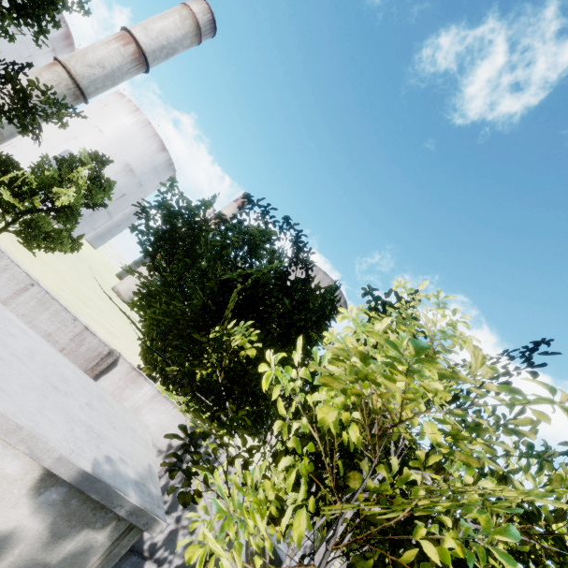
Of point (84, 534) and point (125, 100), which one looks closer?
point (84, 534)

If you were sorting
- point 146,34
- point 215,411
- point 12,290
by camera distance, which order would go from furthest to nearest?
point 146,34 → point 12,290 → point 215,411

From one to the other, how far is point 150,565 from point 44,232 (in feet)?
42.9

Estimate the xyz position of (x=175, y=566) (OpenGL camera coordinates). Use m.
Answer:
(-2.71, -7.05, -7.33)

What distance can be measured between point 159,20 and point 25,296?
193 feet

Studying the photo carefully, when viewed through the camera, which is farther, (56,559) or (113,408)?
(113,408)

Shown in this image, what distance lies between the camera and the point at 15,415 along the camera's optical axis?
2657 millimetres

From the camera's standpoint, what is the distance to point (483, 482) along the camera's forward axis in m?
2.16

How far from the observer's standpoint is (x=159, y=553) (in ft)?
23.3

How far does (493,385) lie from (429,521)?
3453 millimetres

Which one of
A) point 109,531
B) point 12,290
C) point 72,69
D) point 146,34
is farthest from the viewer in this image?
point 146,34

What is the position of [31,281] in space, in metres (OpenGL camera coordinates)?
(-4.67, 0.04, -5.49)

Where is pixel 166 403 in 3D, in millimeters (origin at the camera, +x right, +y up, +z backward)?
(-2765, -2817, -6950)

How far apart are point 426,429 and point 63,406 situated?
3.87 m

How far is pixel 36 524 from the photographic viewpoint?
281cm

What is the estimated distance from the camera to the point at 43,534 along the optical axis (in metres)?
2.85

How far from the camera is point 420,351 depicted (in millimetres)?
1375

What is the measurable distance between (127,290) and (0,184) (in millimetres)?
56482

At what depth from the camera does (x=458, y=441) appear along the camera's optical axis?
5.74 feet

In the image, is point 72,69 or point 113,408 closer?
point 113,408

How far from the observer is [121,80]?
150ft

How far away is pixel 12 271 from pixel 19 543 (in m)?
4.43

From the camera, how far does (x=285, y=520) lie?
6.19ft
